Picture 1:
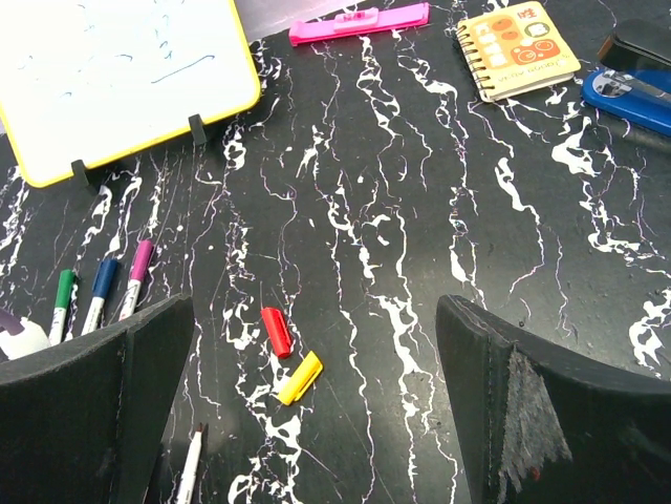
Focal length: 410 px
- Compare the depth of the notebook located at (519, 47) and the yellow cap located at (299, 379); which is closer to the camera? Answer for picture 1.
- The yellow cap is nearer.
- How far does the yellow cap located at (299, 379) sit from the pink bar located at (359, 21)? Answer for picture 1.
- My estimate is 38.5 centimetres.
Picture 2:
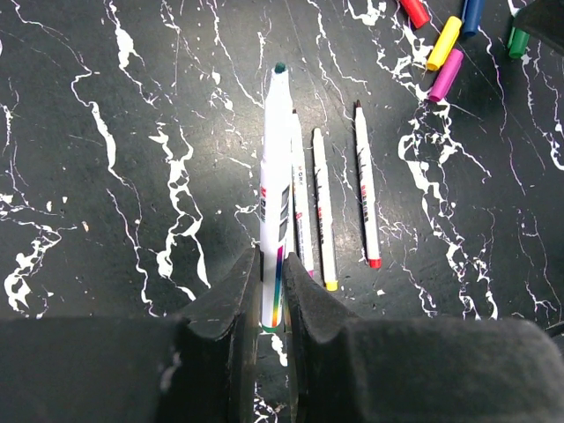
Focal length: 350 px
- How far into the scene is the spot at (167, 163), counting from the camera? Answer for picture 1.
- Roughly 46.3 centimetres.
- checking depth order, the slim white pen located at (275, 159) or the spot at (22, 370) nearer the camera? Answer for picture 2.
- The spot at (22, 370), it seems.
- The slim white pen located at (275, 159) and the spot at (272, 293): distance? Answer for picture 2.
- Somewhere around 6.4 centimetres.
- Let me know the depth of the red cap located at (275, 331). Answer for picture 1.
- Looks like 32.4 centimetres.
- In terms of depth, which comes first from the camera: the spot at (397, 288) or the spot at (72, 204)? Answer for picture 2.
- The spot at (72, 204) sits closer.
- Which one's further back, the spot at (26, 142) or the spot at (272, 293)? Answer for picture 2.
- The spot at (26, 142) is farther.
